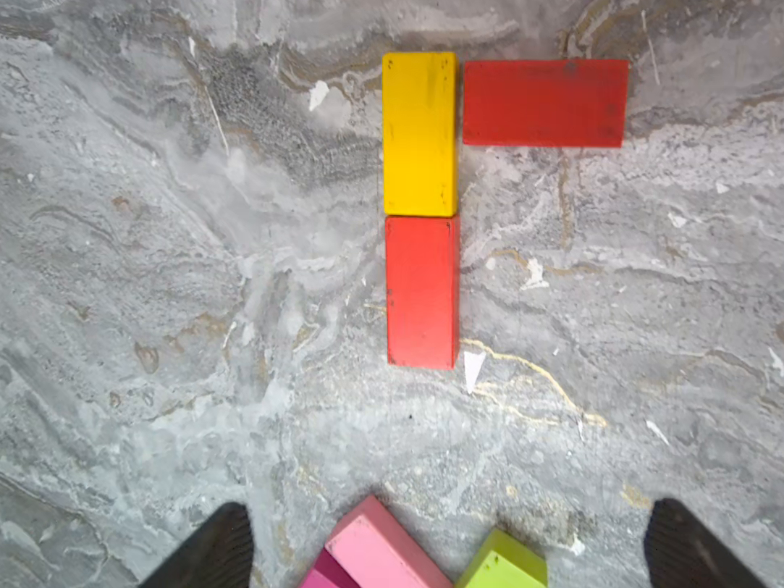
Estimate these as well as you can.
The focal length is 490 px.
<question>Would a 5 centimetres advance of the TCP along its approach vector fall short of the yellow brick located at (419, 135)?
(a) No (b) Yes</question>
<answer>b</answer>
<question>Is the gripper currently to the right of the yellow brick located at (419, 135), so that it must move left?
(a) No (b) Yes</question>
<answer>b</answer>
